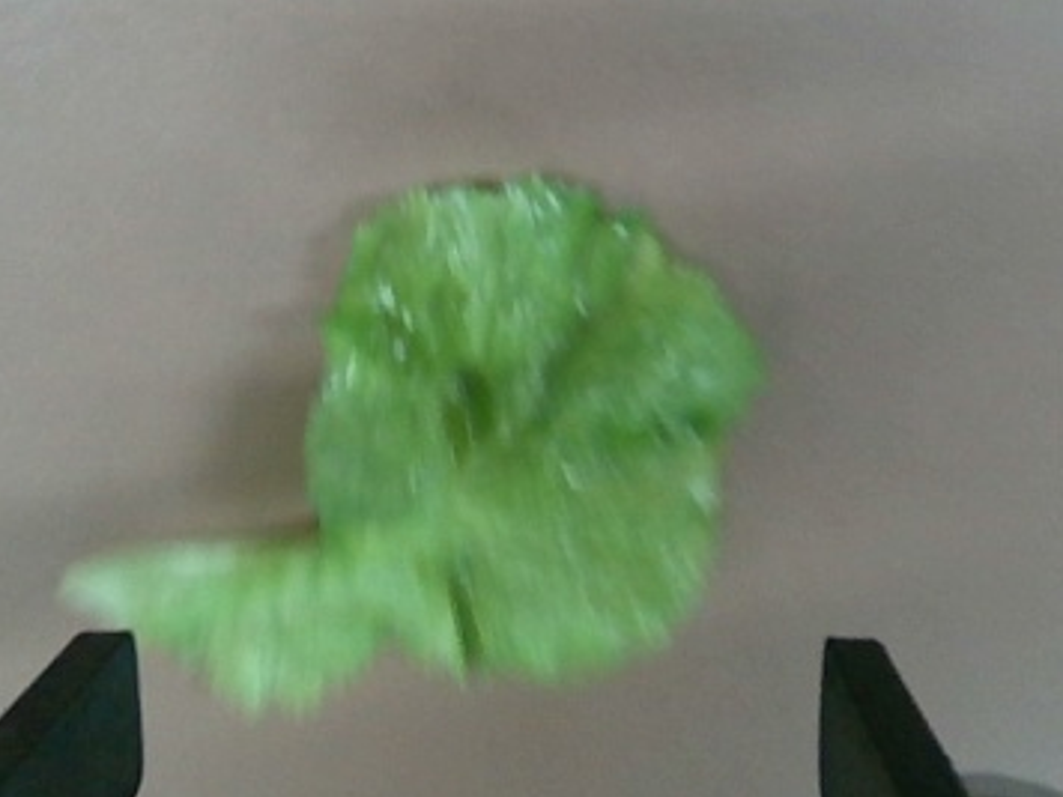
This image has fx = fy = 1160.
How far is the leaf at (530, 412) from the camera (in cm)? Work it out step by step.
Physical span ≈ 14.6 cm
Endpoints: (288, 704), (665, 252)
Span in pixels = √((665 - 288)² + (704 - 252)²) = 589 px
Depth = focal length × physical span / span in pixels = 1160 × 14.6 / 589 = 28.8 cm
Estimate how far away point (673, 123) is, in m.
0.279
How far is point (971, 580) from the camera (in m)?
0.328
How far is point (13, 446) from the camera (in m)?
0.264
